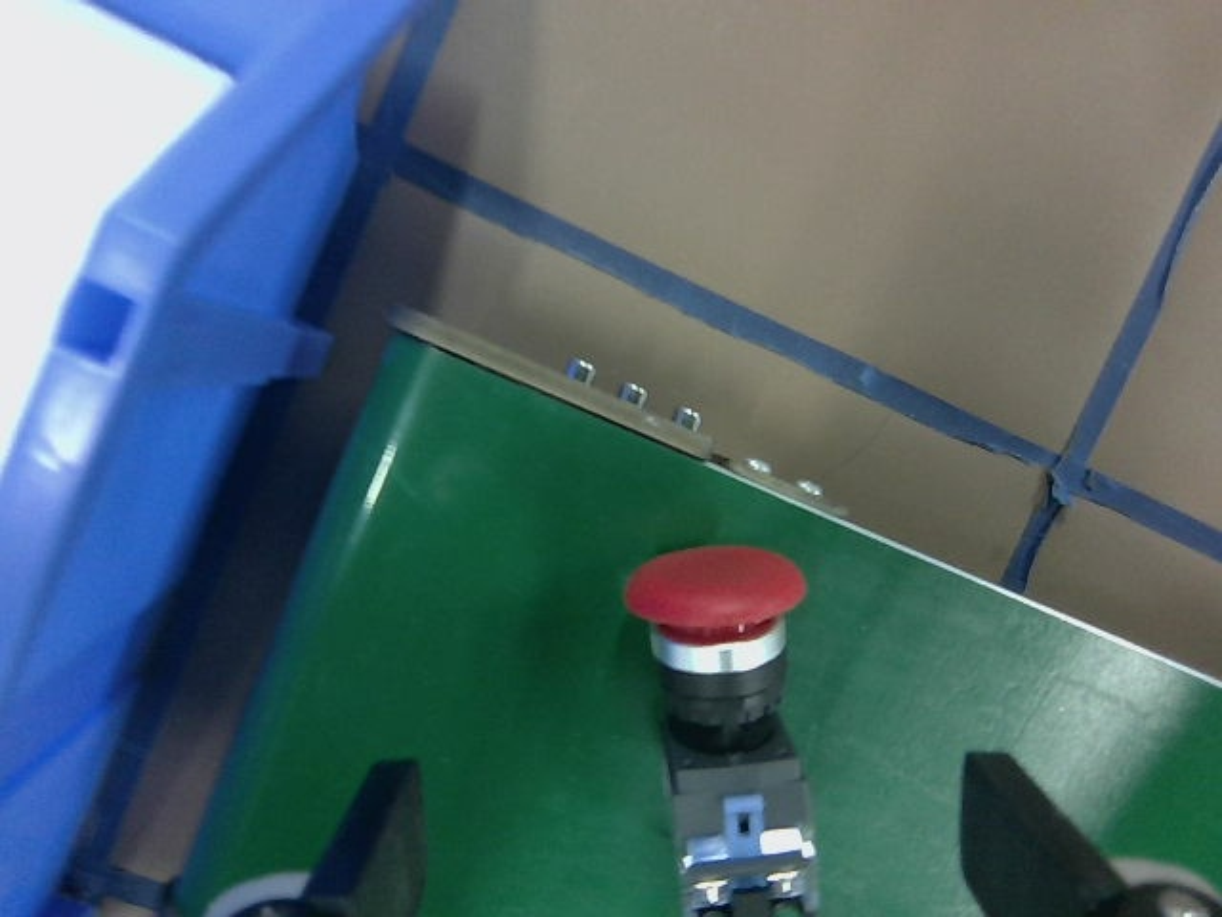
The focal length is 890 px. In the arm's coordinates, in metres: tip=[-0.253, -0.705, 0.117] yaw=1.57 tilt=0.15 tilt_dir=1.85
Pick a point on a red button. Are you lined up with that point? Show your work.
Red button: pixel (715, 593)
Going straight down, the gripper lands at: (635, 683)
Gap right in the picture ≈ 0.017 m
Gap up in the picture ≈ 0.024 m
Picture right, in the arm's axes = (cos(yaw), sin(yaw)) = (cos(1.57), sin(1.57)) = (0.001, 1.000)
Picture up, in the arm's axes = (-sin(yaw), cos(yaw)) = (-1.000, 0.001)
Move = gap right × picture right + gap up × picture up = 0.017 × (0.001, 1.000) + 0.024 × (-1.000, 0.001) = (-0.024, 0.017) m
Goal = tip + move = (-0.253, -0.705) + (-0.024, 0.017) = (-0.277, -0.688) m
Distance to move = √((-0.024)² + 0.017²) = 0.029 m
Lined up (within 0.02 m)? 0.029 ≥ 0.02, so no
